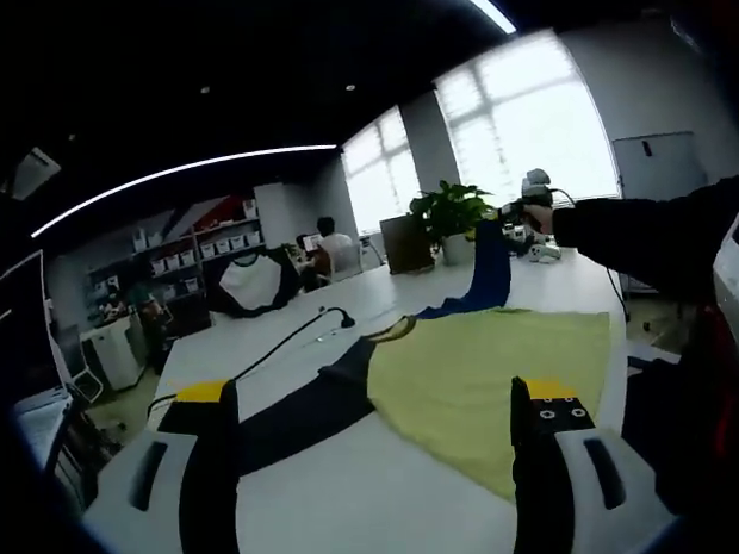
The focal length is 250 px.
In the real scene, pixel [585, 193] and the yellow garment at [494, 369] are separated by 2.36 m, point to point.
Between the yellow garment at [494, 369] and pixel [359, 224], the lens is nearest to the yellow garment at [494, 369].
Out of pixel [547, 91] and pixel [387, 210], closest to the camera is pixel [547, 91].
